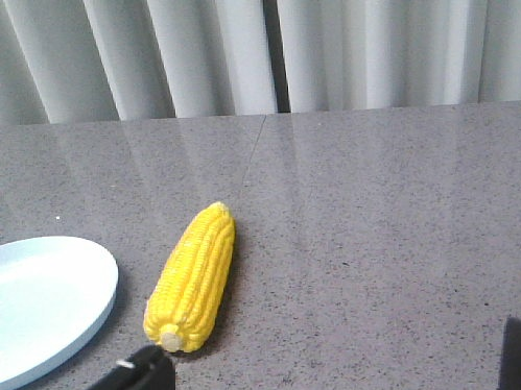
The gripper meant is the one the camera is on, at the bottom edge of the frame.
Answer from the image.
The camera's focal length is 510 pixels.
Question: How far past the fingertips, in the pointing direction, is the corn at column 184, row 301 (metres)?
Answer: 0.231 m more.

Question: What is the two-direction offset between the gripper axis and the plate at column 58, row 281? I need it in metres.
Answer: It's 0.249 m to the left and 0.128 m down.

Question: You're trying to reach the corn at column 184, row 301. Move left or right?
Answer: Left!

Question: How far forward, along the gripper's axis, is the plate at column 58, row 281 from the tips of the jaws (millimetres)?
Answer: 321 mm.

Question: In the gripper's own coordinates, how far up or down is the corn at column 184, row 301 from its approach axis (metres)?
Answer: The TCP, moving up or down in the gripper's own frame to center on the corn at column 184, row 301, needs to go 0.102 m down.

